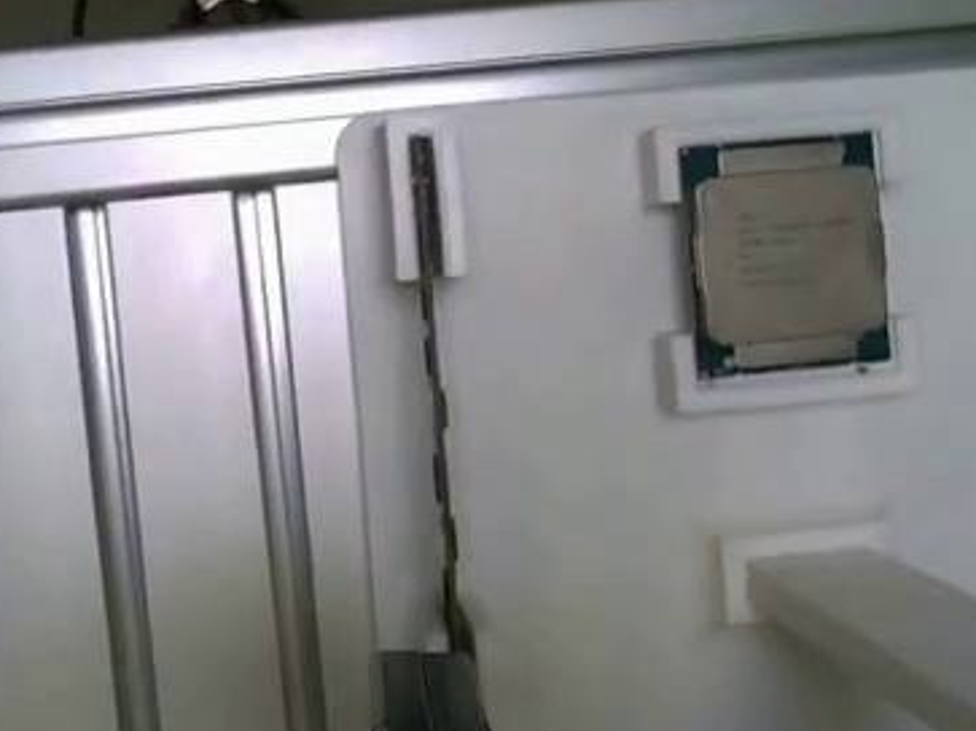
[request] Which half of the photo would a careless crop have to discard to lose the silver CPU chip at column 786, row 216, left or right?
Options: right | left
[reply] right
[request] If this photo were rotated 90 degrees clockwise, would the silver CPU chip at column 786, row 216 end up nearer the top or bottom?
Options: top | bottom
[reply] bottom
